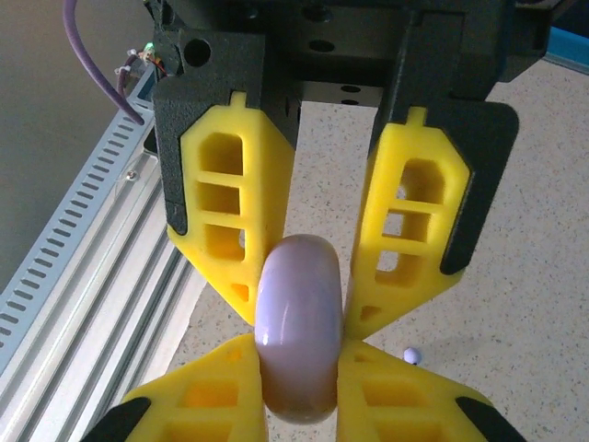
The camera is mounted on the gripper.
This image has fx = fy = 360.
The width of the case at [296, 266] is 19 mm.
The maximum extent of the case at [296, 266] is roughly 44 mm.
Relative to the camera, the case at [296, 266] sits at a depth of 84 mm.
